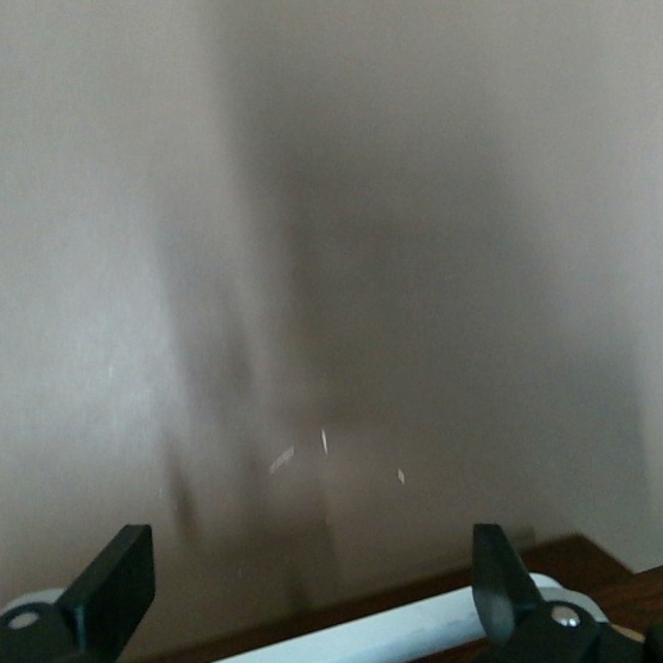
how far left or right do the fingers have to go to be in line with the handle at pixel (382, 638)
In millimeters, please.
right 23 millimeters
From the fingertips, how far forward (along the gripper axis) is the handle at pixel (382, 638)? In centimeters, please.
2.0 centimeters
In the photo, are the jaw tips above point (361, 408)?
no
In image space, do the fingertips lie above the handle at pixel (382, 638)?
yes
